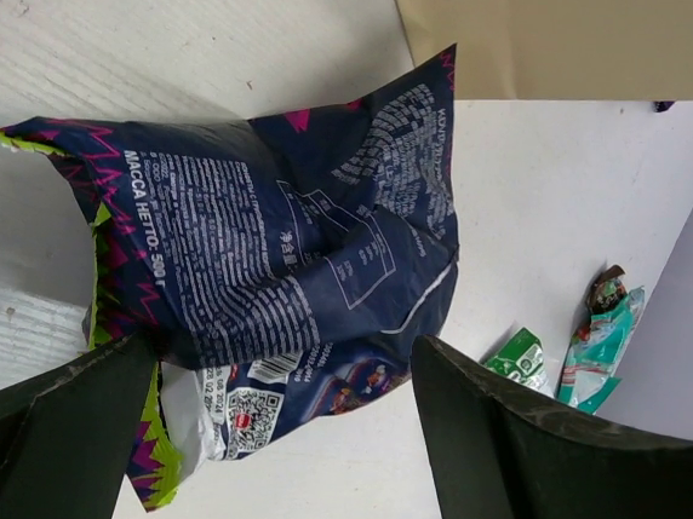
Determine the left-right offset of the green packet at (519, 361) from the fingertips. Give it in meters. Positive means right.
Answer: 0.21
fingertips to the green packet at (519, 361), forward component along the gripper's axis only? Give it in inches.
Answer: 6
